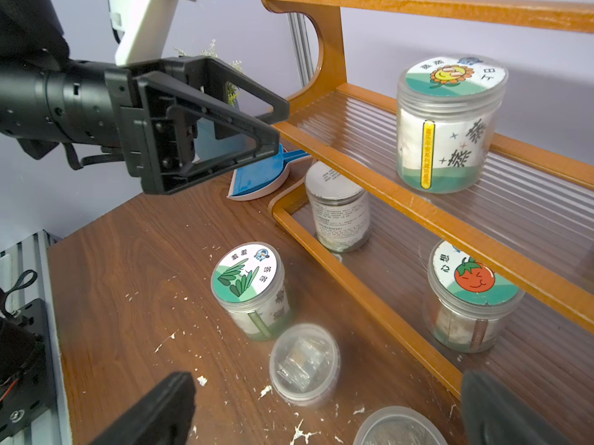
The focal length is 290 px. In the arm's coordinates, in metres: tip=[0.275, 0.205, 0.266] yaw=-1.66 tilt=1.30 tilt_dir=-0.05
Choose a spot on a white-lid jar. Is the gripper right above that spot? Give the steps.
White-lid jar: at (337, 207)
Going straight down, the gripper lands: below the picture
Gap right in the picture ≈ 0.015 m
Gap up in the picture ≈ 0.249 m
Picture right, in the arm's axes = (cos(yaw), sin(yaw)) = (cos(-1.66), sin(-1.66)) = (-0.089, -0.996)
Picture up, in the arm's axes = (-sin(yaw), cos(yaw)) = (0.996, -0.089)
Move = gap right * picture right + gap up * picture up = 0.015 * (-0.089, -0.996) + 0.249 * (0.996, -0.089) = (0.247, -0.037) m
New position = tip + move = (0.275, 0.205) + (0.247, -0.037) = (0.522, 0.168) m
Length of the move = sqrt(0.247^2 + (-0.037)^2) = 0.250 m
Lined up (within 0.02 m)? 0.250 >= 0.02, so no
